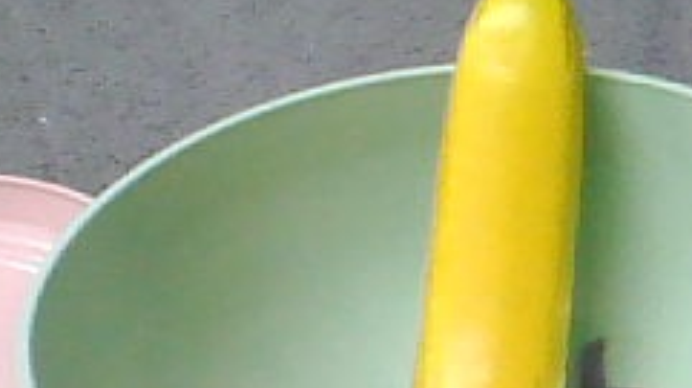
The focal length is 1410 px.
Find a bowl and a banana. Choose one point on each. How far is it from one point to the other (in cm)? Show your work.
Bowl: at (228, 303), depth: about 39.1 cm
Banana: at (509, 171), depth: about 36.7 cm
Offset in the image plane: about 8.7 cm
Depth offset = 39.1 - 36.7 = 2.4 cm
Total distance = sqrt(offset in the image plane^2 + depth offset^2) = sqrt(8.7^2 + 2.4^2) = 9.0 cm
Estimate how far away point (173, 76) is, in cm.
62.9
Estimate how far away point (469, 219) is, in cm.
36.4
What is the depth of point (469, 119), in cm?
37.5
